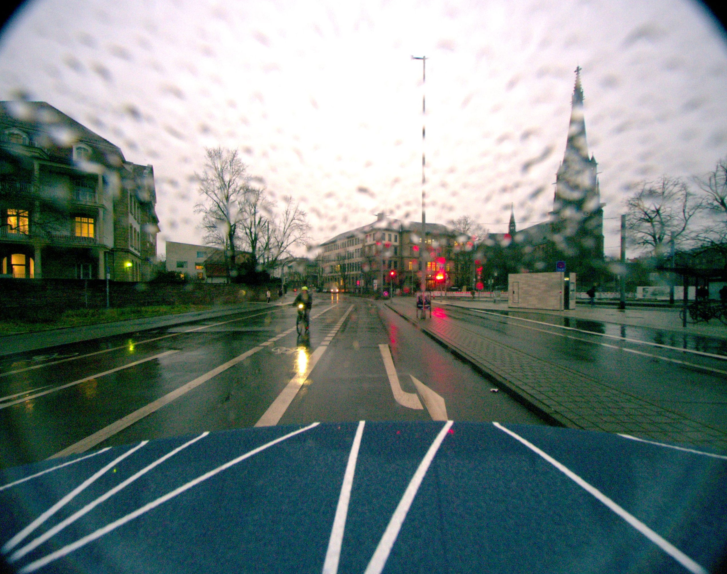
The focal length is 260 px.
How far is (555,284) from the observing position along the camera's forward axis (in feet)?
61.2

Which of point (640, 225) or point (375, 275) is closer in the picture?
point (640, 225)

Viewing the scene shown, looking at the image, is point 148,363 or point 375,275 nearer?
point 148,363

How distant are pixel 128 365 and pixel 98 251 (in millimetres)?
34963

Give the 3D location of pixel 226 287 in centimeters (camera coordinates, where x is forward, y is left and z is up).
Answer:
(2948, 1542, -4)

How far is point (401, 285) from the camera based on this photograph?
73985mm

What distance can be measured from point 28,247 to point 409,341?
135 ft

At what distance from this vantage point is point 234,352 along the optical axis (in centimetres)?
728

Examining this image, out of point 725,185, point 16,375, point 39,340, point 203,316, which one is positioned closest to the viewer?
point 16,375

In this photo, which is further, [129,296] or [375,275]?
[375,275]

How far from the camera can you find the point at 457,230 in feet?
216

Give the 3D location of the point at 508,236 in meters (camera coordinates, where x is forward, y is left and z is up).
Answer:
(70.08, -39.03, 13.54)

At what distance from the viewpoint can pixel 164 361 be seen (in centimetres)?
644

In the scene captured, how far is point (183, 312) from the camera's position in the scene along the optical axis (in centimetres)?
1774

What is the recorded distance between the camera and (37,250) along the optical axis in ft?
90.0

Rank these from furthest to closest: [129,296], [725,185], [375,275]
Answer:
[375,275], [725,185], [129,296]

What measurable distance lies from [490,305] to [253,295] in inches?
1085

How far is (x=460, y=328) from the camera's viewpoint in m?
10.6

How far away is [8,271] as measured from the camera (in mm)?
27236

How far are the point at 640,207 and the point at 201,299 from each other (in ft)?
220

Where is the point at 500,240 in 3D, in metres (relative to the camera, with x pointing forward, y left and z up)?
(70.33, -36.91, 12.62)

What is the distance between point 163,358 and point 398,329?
7.71m

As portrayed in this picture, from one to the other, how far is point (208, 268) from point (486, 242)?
6741 centimetres
